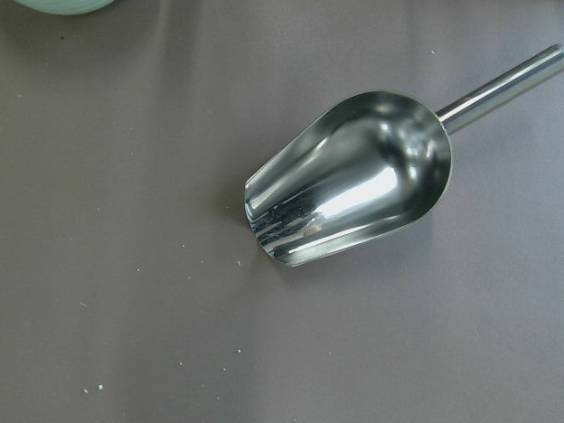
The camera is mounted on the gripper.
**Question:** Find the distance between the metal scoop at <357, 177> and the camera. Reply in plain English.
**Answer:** 29.1cm, roughly.

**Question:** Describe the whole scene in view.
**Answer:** A shiny metal scoop with a rod-like handle lies on a plain grey-brown surface. Small pale specks are scattered over the surface, and the edge of a pale green rounded object shows at the top left.

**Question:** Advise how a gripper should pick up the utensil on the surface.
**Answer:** Close the gripper around the narrow handle and lift it steadily, keeping clear of the thin rim.

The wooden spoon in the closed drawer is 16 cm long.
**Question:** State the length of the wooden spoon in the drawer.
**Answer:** 16 cm

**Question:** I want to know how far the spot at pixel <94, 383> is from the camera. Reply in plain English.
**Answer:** Roughly 30.2cm.

